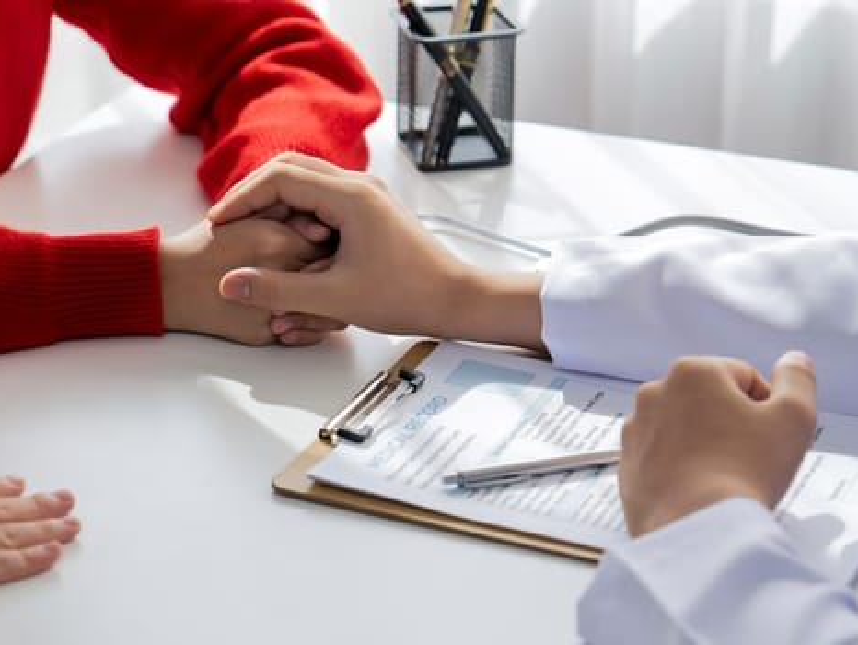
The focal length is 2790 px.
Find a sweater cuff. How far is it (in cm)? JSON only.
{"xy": [105, 284], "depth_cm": 167.8}
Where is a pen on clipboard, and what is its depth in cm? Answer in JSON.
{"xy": [531, 469], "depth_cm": 146.6}
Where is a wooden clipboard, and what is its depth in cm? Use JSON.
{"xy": [391, 507], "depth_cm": 144.0}
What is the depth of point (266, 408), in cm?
157.1
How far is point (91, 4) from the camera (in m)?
2.081
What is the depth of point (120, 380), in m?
1.613
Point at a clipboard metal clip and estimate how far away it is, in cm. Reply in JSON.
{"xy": [371, 404], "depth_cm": 155.7}
